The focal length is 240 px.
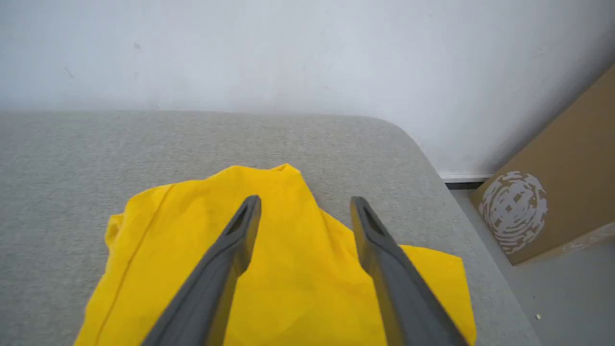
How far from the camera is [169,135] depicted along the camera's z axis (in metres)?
0.292

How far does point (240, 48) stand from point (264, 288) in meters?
0.358

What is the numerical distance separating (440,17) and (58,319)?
565 millimetres

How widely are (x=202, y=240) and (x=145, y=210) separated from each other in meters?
0.043

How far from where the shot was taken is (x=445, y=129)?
57.1 centimetres

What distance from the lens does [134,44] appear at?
353 mm

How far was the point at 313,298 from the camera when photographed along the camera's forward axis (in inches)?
6.80

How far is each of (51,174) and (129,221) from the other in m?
0.157

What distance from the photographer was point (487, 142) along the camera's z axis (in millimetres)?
629

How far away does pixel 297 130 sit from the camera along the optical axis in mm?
340

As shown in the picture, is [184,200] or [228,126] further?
[228,126]

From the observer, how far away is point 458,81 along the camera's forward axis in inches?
18.48

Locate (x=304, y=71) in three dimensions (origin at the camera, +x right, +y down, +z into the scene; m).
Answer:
(-0.002, -0.179, 0.421)

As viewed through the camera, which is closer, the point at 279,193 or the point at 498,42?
the point at 279,193

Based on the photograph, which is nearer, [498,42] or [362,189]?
[362,189]

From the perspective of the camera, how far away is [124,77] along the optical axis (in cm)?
38.9

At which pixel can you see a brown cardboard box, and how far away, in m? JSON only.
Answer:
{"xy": [552, 201], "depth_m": 0.530}

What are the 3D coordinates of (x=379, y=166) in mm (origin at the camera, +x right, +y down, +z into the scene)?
(98, -7, 315)
